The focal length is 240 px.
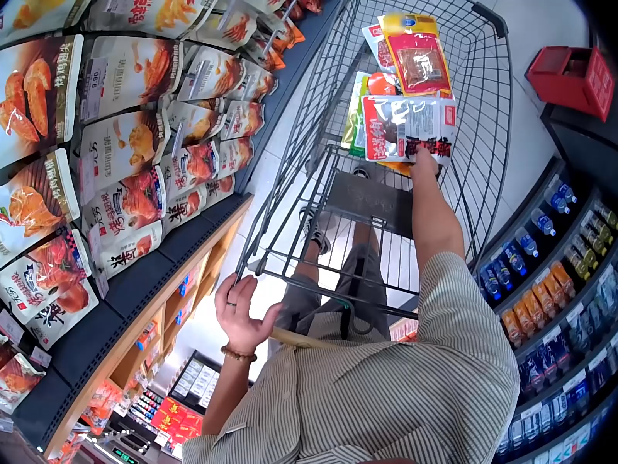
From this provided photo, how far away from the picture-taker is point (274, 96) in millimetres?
968

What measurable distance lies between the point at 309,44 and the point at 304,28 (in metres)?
0.089

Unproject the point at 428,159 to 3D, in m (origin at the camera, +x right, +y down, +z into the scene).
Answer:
(0.304, -0.180, 0.524)

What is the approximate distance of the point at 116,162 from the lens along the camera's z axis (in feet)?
1.248

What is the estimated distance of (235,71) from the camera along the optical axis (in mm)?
599

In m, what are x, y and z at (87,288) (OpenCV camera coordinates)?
(-0.596, 0.154, 0.419)

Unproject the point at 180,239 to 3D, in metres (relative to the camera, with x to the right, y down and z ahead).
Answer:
(-0.519, 0.031, 0.863)

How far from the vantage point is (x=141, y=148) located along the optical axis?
1.410ft

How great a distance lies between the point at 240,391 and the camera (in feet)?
1.214

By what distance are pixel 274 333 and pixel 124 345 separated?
1.790 feet

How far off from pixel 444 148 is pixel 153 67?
0.799 meters

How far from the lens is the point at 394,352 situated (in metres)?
0.237

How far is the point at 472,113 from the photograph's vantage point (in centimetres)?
47.0

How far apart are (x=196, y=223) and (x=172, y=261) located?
24.3 cm

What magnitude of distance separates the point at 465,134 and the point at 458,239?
365 millimetres

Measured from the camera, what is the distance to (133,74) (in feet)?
0.927

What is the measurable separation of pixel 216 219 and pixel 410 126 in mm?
907

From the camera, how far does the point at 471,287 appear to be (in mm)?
256
